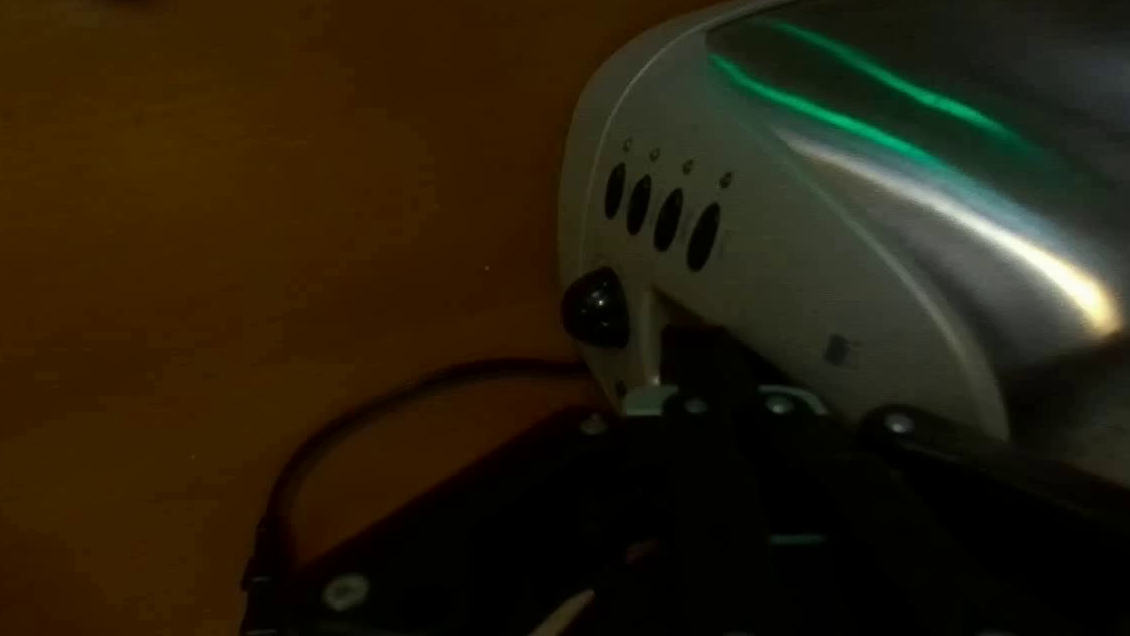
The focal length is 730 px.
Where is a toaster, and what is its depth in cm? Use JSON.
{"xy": [783, 277], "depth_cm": 15.7}
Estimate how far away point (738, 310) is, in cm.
16.7
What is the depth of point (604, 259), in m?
0.219
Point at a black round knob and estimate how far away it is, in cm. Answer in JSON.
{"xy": [598, 306], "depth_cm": 21.2}
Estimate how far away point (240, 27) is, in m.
0.216
